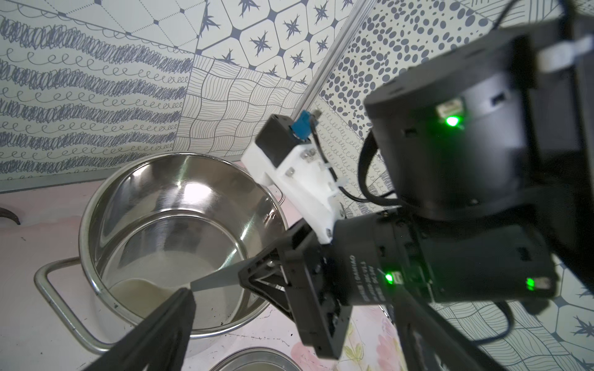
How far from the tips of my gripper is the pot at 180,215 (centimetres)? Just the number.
42.2

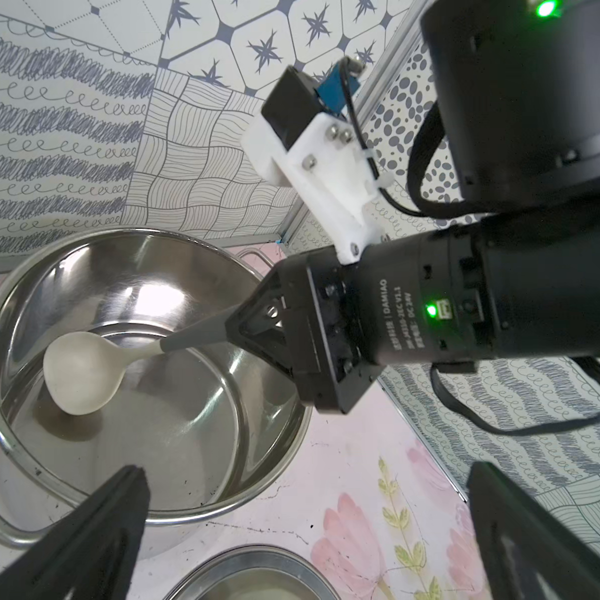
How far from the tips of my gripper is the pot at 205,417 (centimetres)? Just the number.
37.5

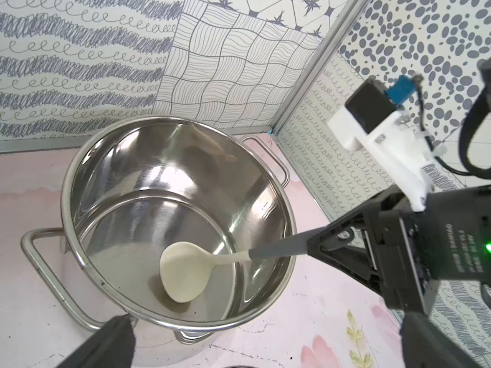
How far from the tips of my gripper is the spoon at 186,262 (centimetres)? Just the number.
33.1

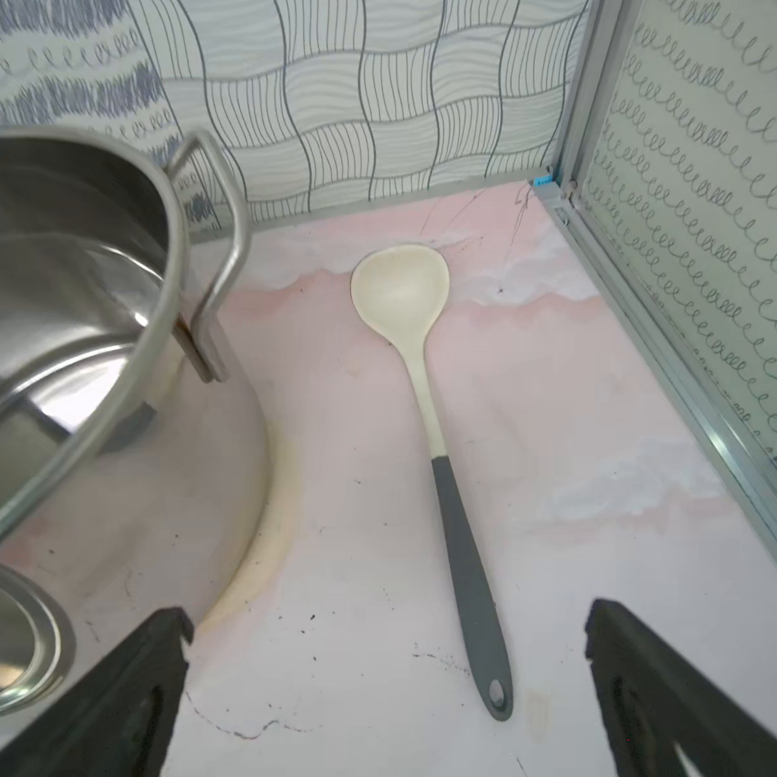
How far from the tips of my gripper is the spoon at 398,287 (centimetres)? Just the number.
32.0

